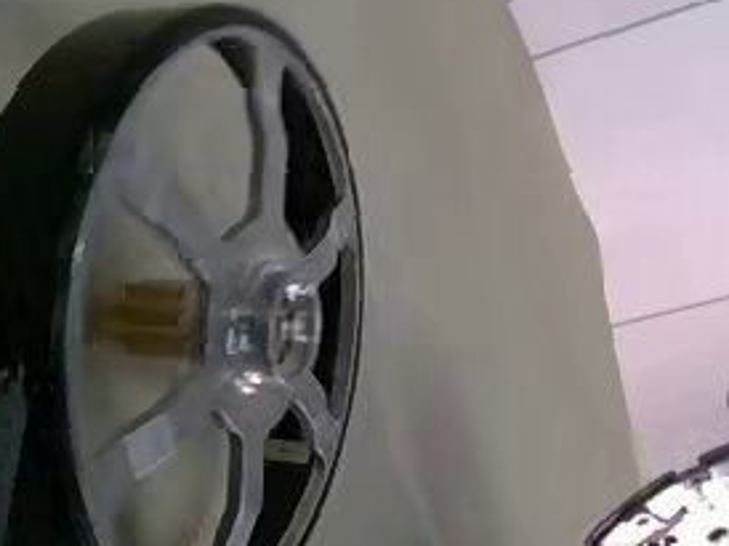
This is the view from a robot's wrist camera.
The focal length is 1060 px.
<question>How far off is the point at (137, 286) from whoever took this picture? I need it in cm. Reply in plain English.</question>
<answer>From the lens, the point at (137, 286) is about 13.3 cm away.</answer>
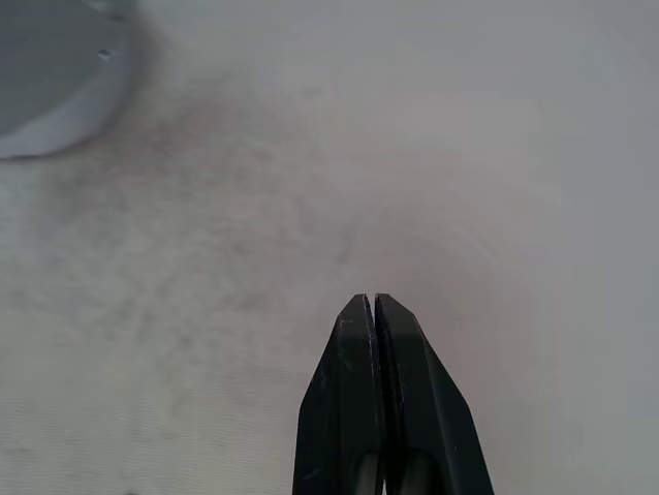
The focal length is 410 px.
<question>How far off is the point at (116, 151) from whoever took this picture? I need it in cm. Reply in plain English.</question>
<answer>From the lens, the point at (116, 151) is about 17.6 cm away.</answer>
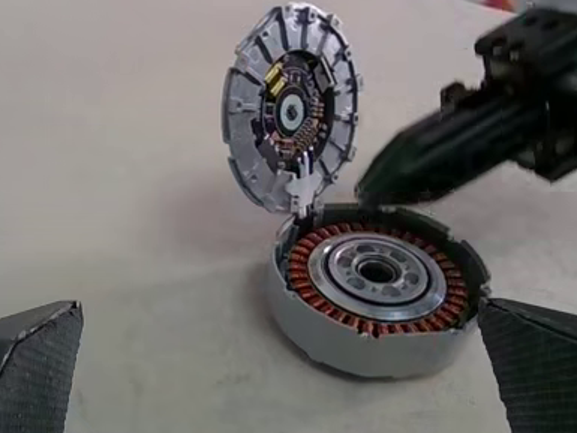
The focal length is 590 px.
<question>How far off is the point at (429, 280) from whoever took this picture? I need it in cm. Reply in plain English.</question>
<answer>From the lens, the point at (429, 280) is about 25.2 cm away.</answer>
